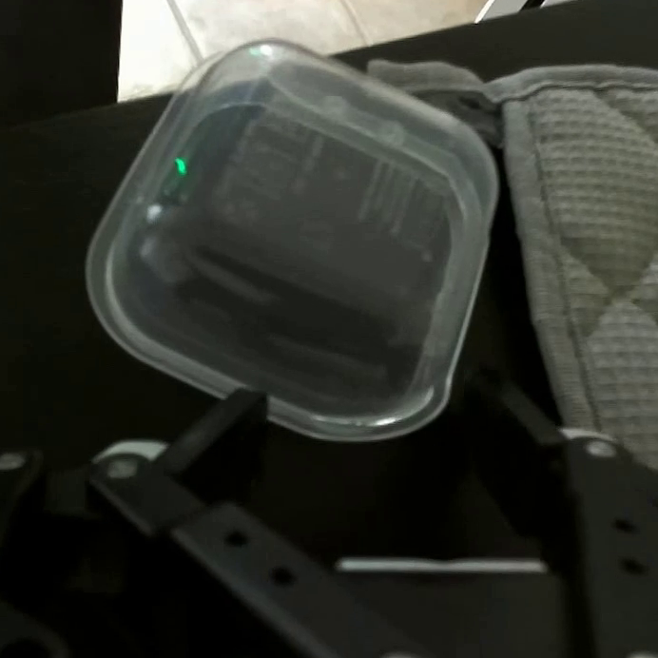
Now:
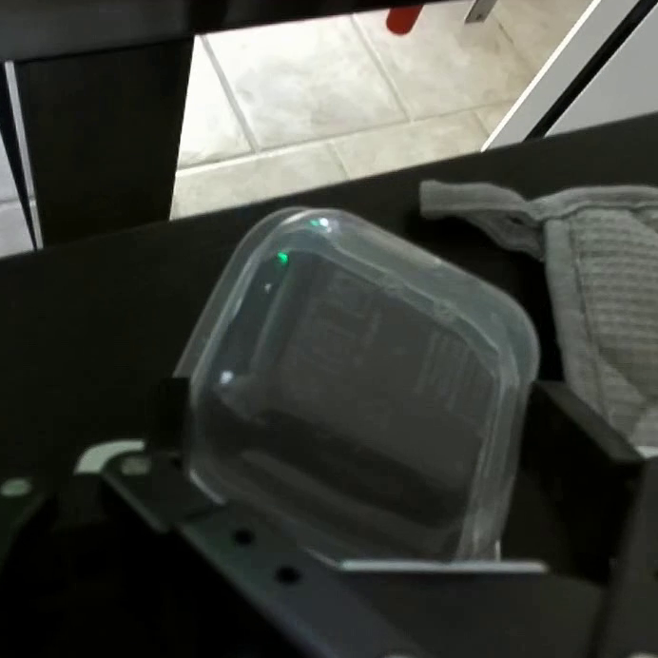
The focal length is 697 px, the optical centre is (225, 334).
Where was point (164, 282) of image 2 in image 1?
[81, 180]
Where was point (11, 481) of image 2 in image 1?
on the gripper
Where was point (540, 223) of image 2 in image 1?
[498, 106]
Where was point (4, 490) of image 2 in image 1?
on the gripper
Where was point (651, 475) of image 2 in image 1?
on the gripper
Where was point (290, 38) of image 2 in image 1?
out of view
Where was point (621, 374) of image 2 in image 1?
[584, 265]
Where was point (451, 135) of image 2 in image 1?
hidden
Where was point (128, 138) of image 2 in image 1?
[60, 51]
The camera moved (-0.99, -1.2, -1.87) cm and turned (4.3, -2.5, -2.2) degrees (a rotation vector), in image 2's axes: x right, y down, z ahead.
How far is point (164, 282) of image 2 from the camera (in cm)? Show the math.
Match in image 1: (81, 180)
Lens distortion: small
Without the rotation = (81, 180) rotated by (-4.3, 2.5, 2.2) degrees = (119, 230)
Parallax in y = 230 - 282 = -52 px
Pixels from centre = 230 - 334 = -104 px
Depth = (focal length * move down - pixels from centre * move ahead) / parallax = (697 * (-1.2) - (-104) * (-1.87)) / (-52) = (-836.4 - 194.48) / (-52) = -1030.88 / (-52) = 19.8 cm
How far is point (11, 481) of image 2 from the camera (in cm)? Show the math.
Match in image 1: it moves with the camera, so can't triangulate
Depth by eye ≈ 11.0 cm
